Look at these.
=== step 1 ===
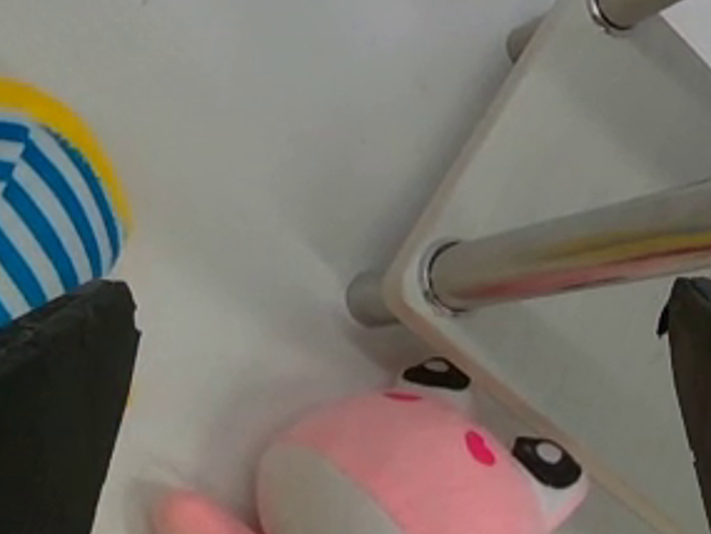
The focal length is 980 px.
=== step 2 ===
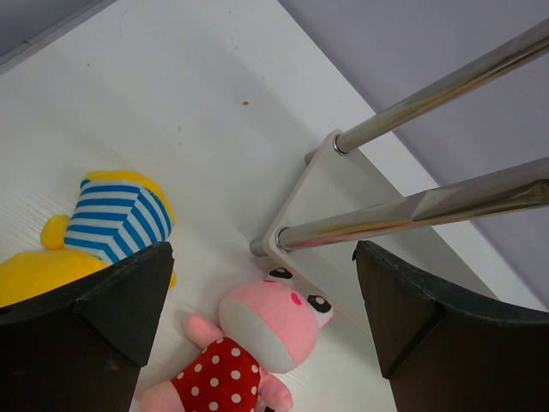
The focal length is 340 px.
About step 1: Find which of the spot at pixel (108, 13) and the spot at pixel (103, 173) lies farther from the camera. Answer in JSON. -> {"result": "spot at pixel (108, 13)"}
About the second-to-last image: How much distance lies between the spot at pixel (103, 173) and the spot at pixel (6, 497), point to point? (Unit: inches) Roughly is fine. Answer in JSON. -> {"result_in": 8}
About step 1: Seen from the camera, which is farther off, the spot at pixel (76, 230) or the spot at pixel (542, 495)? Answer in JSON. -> {"result": "spot at pixel (542, 495)"}
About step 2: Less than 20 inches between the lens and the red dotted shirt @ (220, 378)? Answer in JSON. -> {"result": true}
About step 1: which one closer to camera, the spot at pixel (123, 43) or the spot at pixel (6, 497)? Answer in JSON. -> {"result": "spot at pixel (6, 497)"}
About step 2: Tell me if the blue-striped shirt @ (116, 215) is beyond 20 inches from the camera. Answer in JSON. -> {"result": false}
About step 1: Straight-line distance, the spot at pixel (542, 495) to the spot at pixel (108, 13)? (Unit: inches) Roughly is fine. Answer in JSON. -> {"result_in": 10}
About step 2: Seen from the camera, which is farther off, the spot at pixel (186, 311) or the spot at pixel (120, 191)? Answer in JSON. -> {"result": "spot at pixel (186, 311)"}
